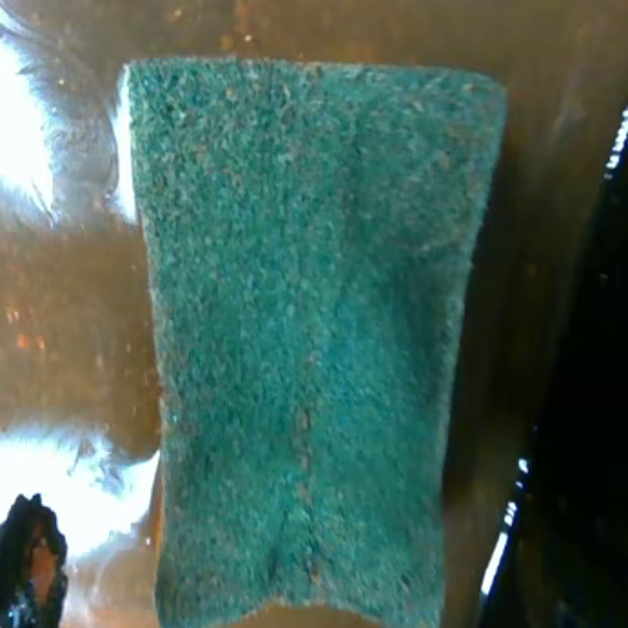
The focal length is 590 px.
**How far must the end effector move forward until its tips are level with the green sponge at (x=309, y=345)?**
1.0 cm

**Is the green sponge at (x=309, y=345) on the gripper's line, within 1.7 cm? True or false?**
false

